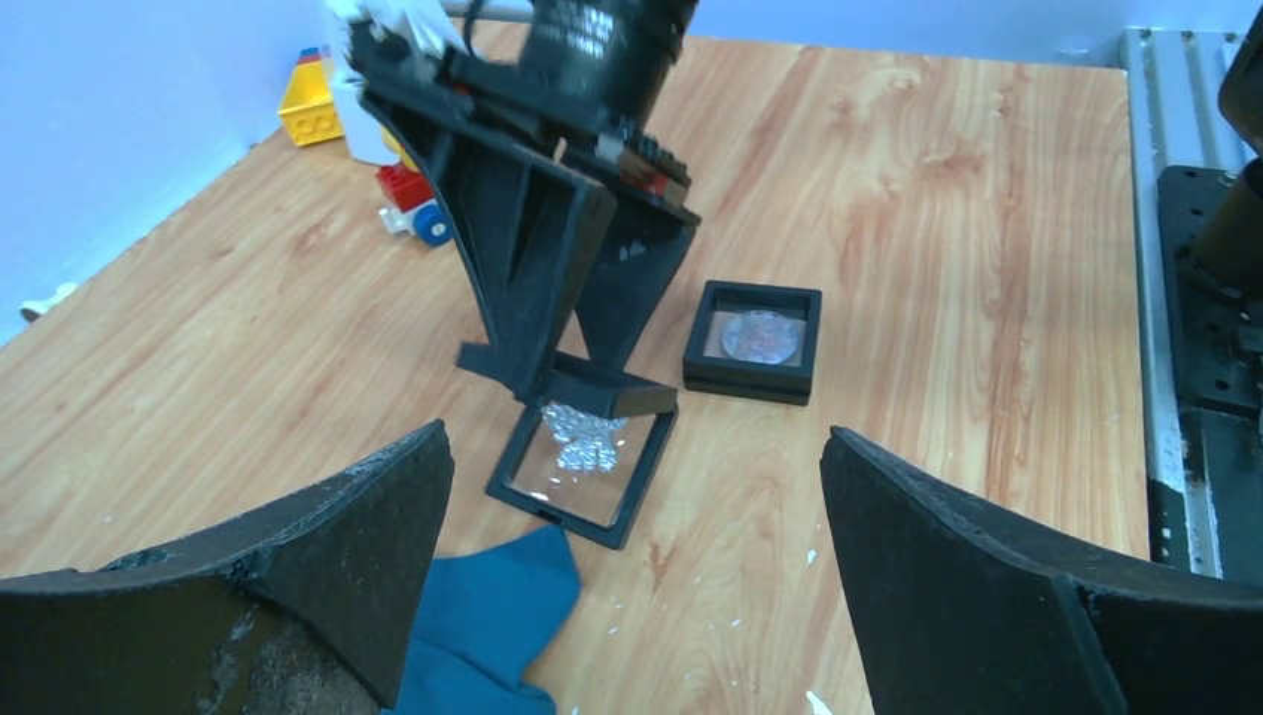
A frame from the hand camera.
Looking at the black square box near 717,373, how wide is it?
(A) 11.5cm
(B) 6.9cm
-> B
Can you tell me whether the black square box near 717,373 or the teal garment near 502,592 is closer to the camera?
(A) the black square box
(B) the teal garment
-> B
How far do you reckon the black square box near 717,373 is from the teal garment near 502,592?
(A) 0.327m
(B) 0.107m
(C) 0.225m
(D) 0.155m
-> D
